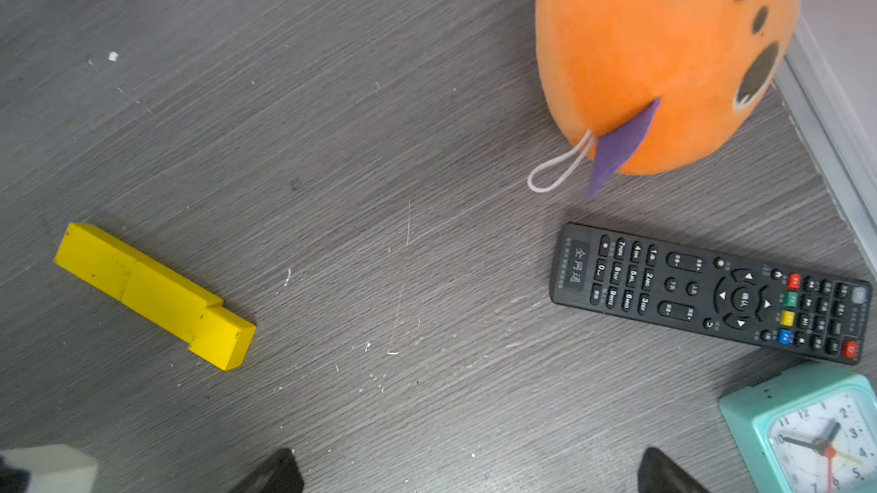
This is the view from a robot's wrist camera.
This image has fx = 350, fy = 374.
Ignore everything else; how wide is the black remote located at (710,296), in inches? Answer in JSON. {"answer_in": 1.7}
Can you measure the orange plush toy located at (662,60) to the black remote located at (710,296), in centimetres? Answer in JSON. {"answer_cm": 12.3}
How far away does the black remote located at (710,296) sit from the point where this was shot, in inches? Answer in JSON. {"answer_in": 7.6}
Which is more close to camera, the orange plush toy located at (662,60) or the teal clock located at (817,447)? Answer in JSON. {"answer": "orange plush toy"}
